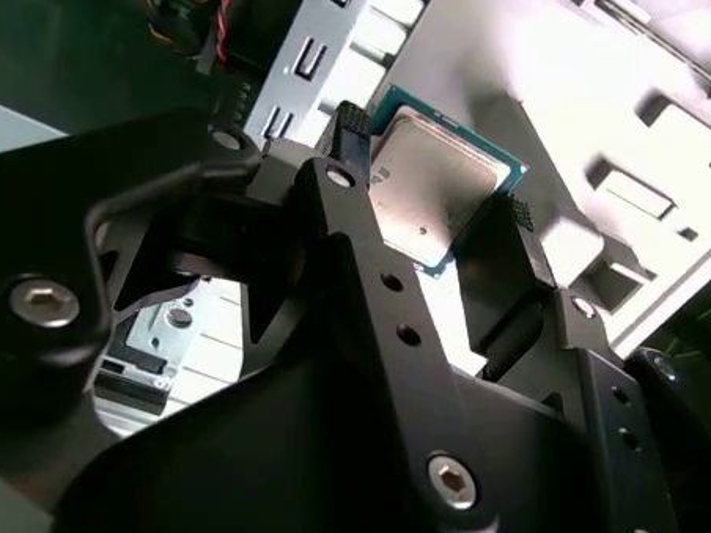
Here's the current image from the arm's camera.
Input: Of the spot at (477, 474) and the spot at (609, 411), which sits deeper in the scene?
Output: the spot at (609, 411)
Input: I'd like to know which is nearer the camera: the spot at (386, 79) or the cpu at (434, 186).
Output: the cpu at (434, 186)
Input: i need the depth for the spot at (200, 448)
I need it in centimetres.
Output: 6 cm
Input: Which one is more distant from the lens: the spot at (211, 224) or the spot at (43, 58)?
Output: the spot at (43, 58)
